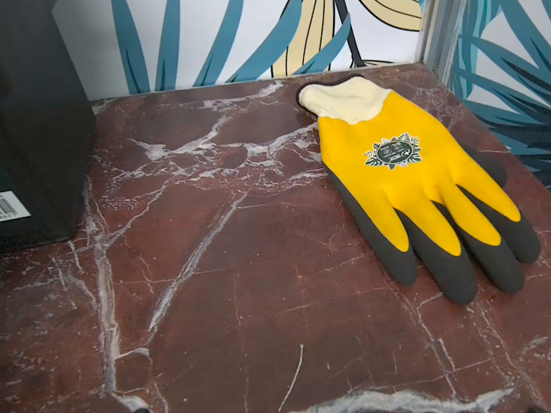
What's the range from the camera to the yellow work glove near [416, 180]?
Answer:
Maybe 25.1 cm.
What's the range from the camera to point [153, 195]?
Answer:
Maybe 29.9 cm.
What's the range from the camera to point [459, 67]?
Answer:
Maybe 42.9 cm.
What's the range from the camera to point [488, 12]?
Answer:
Maybe 36.9 cm.
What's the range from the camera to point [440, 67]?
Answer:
Maybe 45.6 cm.
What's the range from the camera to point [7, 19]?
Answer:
Maybe 21.5 cm.
